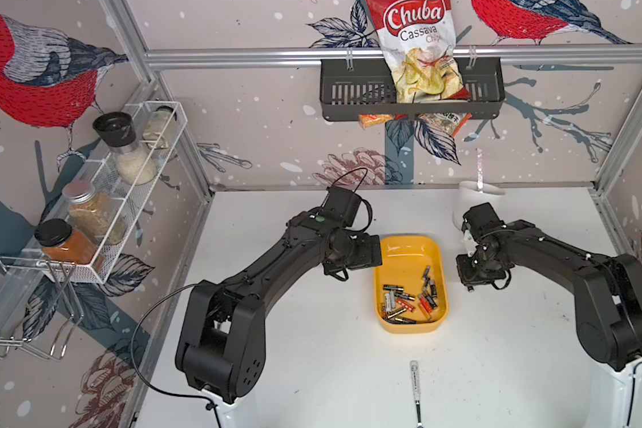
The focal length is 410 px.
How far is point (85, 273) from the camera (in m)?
0.646
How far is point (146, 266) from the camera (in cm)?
99.5
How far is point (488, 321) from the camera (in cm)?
95.7
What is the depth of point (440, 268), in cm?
97.2
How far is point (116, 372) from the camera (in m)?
0.870
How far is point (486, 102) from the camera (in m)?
0.950
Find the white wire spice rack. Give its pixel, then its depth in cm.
(95, 212), 65.6 cm
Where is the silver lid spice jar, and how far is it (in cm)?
(91, 210), 65.1 cm
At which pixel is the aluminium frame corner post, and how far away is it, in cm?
(142, 45), 92.1 cm
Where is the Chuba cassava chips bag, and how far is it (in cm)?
(413, 19), 83.3 cm
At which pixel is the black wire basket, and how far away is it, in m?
(348, 92), 1.084 m
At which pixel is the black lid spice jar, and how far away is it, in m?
(135, 165), 0.782 m
